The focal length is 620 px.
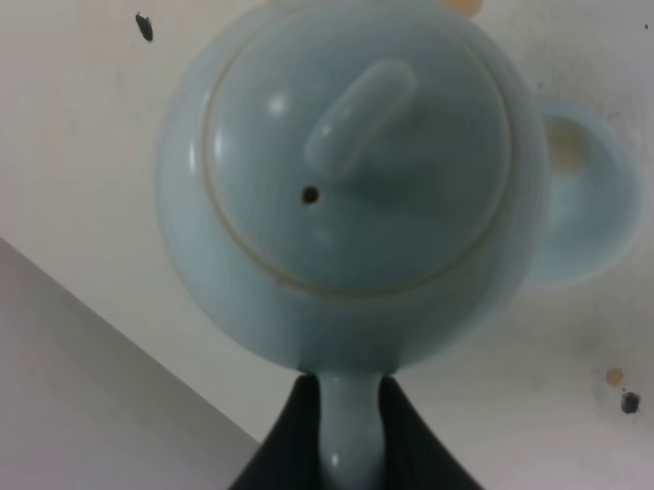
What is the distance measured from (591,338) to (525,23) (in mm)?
118

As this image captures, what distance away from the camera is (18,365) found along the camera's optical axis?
1.275 feet

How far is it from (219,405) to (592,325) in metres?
0.234

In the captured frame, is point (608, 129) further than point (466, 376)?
No

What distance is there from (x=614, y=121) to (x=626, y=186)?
0.071 feet

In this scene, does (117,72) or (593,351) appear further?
(117,72)

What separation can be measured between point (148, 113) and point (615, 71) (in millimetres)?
194

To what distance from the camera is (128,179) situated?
317 millimetres

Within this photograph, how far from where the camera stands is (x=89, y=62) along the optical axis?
28.5 centimetres

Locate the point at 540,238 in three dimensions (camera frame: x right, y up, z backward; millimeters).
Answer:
(74, 1, -216)

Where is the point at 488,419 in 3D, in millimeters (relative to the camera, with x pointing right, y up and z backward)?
(74, -80, -283)

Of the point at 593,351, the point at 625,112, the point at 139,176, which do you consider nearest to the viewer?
the point at 625,112

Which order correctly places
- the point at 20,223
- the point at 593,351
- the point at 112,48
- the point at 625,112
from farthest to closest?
the point at 20,223 → the point at 112,48 → the point at 593,351 → the point at 625,112

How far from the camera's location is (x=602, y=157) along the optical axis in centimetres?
19.4

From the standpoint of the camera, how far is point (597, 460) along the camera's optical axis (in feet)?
0.867

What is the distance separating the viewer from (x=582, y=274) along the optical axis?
0.222m

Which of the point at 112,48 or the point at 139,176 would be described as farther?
the point at 139,176

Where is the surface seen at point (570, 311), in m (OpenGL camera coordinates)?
(0.091, -0.026, -0.232)

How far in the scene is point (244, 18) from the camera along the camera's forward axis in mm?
230

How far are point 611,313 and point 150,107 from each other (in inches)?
8.23

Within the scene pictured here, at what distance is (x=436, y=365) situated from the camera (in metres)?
0.281

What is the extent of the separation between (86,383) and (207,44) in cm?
24.7

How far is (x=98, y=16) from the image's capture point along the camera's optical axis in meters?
0.268
